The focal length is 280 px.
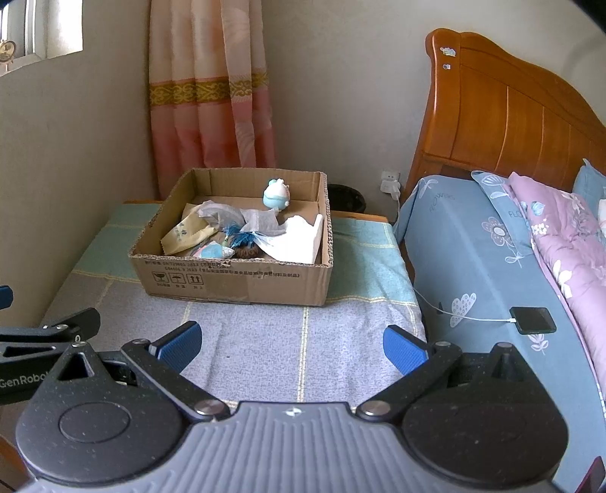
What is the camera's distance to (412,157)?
1.12 m

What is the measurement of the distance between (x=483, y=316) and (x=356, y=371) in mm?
481

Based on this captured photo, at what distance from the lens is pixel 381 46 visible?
0.81 metres

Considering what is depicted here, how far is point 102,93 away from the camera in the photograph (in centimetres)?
41.5

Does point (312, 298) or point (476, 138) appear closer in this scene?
point (312, 298)

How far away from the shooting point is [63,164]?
0.35 meters

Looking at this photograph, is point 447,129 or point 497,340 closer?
point 497,340

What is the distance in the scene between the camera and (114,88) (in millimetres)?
452

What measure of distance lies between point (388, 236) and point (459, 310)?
15.40 inches

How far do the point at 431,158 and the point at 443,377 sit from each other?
1.08 m

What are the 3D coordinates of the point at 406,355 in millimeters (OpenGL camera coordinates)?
(46, -39, -103)

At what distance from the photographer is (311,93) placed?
96.1cm

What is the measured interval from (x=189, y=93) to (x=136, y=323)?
59.2 centimetres

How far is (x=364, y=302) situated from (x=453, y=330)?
491mm

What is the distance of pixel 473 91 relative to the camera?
0.77 m

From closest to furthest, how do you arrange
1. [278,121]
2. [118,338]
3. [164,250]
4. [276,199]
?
[118,338] < [164,250] < [276,199] < [278,121]

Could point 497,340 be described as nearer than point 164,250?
No

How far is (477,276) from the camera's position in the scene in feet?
2.04

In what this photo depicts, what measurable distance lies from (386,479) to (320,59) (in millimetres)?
1154

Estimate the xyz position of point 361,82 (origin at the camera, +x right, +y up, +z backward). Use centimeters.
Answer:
(26.9, 69.2, -92.2)

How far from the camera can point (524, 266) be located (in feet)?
2.03

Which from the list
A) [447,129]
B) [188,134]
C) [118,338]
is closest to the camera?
[118,338]

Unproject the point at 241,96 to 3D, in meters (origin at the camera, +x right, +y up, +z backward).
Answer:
(-0.139, 0.440, -0.660)
